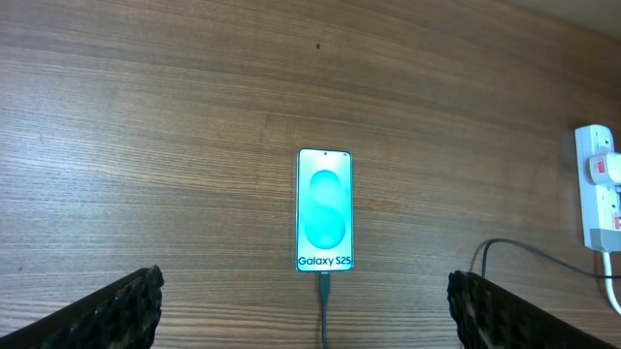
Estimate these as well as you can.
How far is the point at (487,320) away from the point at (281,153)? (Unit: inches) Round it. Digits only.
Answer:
12
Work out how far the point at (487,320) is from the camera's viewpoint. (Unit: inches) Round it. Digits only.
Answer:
3
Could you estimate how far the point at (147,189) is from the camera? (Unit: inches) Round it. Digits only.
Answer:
13
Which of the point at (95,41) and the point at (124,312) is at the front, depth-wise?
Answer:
point at (124,312)
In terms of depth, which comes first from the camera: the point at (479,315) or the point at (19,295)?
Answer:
point at (479,315)
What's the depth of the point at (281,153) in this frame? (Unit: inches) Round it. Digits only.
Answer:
15
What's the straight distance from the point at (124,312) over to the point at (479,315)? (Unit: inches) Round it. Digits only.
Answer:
4
